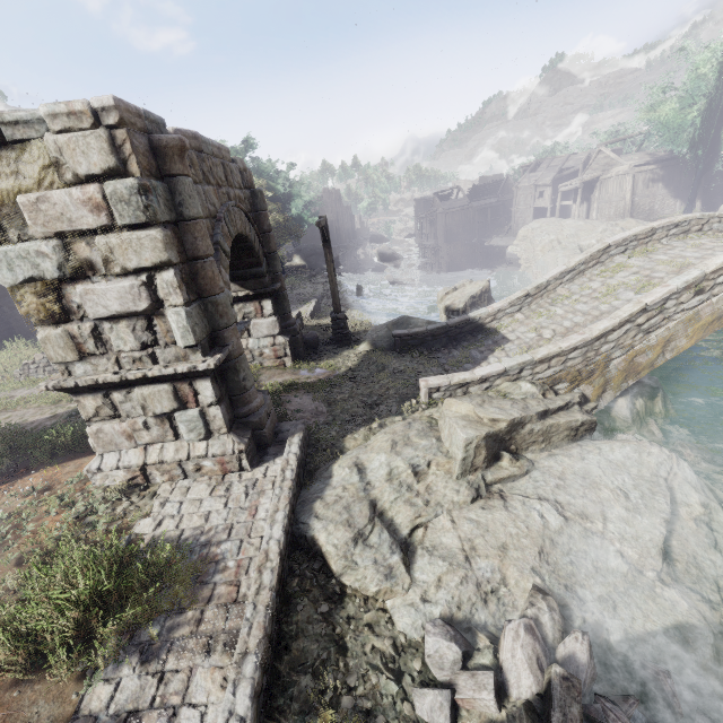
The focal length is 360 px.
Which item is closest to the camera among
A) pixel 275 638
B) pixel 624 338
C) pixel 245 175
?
pixel 275 638

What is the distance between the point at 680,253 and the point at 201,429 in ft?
45.7

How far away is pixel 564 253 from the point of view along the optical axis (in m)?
30.6

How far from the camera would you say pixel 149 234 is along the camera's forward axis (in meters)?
5.31

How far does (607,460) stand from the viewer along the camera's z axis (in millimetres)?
7504

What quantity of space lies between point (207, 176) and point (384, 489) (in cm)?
722

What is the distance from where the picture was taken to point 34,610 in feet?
13.4

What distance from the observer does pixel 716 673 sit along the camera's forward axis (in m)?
4.86

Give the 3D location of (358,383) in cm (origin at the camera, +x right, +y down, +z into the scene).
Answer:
(-8, 66, 1084)

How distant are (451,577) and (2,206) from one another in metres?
8.31

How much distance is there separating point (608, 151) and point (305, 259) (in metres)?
35.9

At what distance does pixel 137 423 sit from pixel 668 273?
1355 centimetres

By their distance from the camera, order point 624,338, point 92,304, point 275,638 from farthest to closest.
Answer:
1. point 624,338
2. point 92,304
3. point 275,638

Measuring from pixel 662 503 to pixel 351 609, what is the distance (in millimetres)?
5975

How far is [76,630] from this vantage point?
14.0 ft

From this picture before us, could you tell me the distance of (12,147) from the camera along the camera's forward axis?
4.84 meters

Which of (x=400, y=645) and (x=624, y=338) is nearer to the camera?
(x=400, y=645)

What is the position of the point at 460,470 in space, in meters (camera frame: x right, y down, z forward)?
(1.88, 2.08, 6.89)

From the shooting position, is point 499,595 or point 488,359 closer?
point 499,595

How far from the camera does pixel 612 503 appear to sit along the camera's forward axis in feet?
21.8

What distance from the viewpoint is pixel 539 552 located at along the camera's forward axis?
5.75 metres

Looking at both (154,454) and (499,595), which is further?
(154,454)

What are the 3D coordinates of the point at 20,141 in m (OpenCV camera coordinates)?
(-4.53, -2.93, 4.81)
